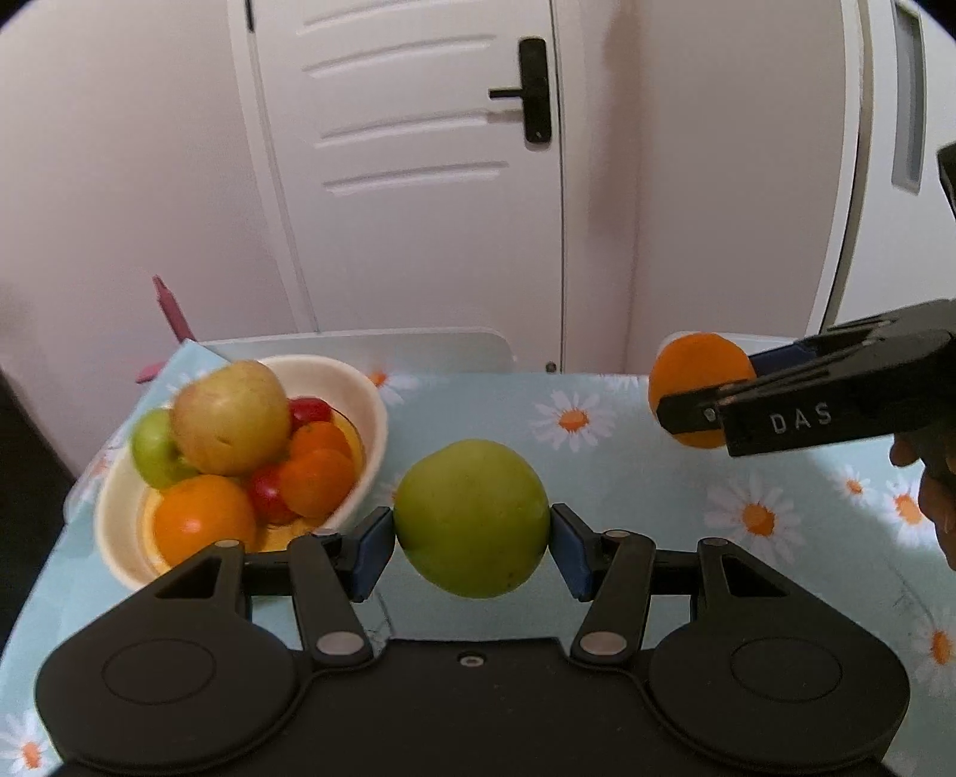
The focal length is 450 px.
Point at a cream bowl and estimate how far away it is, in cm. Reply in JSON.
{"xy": [340, 384], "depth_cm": 28.7}
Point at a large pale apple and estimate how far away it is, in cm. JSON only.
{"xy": [230, 419], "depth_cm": 20.1}
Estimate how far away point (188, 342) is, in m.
0.32
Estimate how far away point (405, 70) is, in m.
0.83
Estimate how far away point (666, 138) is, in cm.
68.1
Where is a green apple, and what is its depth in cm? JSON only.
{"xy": [472, 516], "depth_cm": 12.4}
